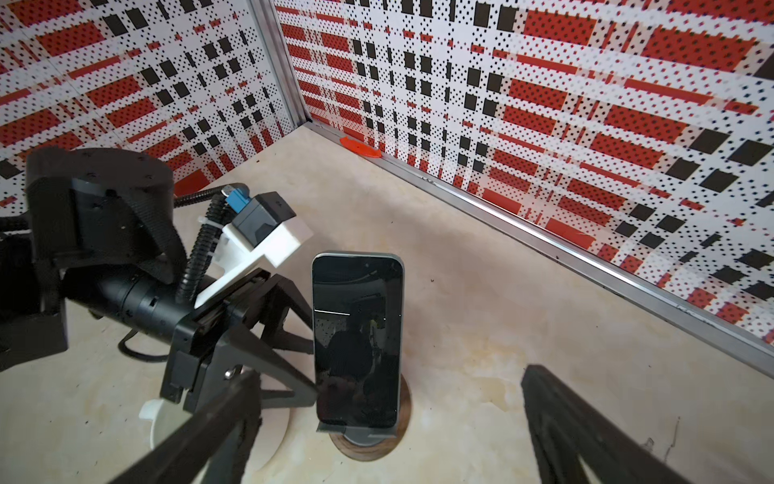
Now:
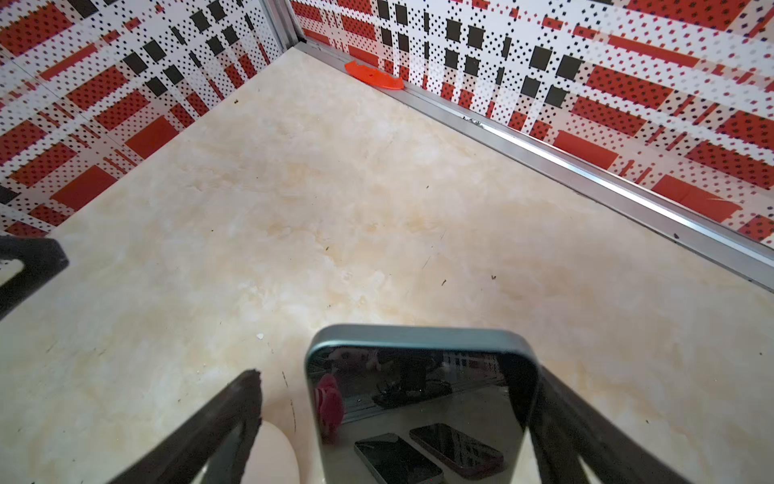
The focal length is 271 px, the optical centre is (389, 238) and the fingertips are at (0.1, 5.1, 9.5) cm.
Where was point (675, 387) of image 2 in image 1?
[542, 347]
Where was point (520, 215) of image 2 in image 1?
[453, 241]
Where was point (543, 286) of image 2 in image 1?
[464, 286]
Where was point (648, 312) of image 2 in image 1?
[530, 302]
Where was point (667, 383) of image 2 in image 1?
[537, 345]
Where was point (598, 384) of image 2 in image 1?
[495, 346]
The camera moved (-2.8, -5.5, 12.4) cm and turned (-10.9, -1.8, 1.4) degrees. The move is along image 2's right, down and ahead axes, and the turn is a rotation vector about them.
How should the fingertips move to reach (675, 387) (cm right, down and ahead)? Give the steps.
Match in image 1: (542, 347)
Lens distortion: small
Corrected for the turn = (542, 347) rotated by (10.9, 1.8, -1.4) degrees = (547, 288)
Disparity in x = 547 - 675 = -128 px
Pixels from centre = 547 - 389 = 158 px
Depth = (focal length × move right - pixels from centre × move ahead) / disparity = (271 × (-2.8) - 158 × 12.4) / (-128) = (-758.8 - 1959.2) / (-128) = -2718 / (-128) = 21.2 cm
Right of the camera ≈ 22.5 cm
Down from the camera ≈ 11.0 cm
From the fingertips = (right, down, depth) - fingertips = (22.5, 11.0, 21.2) - (0.1, 5.1, 9.5) = (22.4, 5.9, 11.7) cm
If I closed now, would that point be between the fingertips? no
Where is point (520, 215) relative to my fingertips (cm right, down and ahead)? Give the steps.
Match in image 1: (453, 241)
Lens distortion: small
Corrected for the turn = (453, 241) rotated by (10.9, 1.8, -1.4) degrees = (463, 187)
Disparity in x = 463 - 520 = -57 px
Pixels from centre = 463 - 389 = 74 px
Depth = (focal length × move right - pixels from centre × move ahead) / disparity = (271 × (-2.8) - 74 × 12.4) / (-57) = (-758.8 - 917.6) / (-57) = -1676.4 / (-57) = 29.4 cm
Right of the camera ≈ 14.2 cm
Down from the camera ≈ -2.3 cm
From the fingertips = (right, down, depth) - fingertips = (14.2, -2.3, 29.4) - (0.1, 5.1, 9.5) = (14.1, -7.4, 19.9) cm
If I closed now, would that point be between the fingertips? no
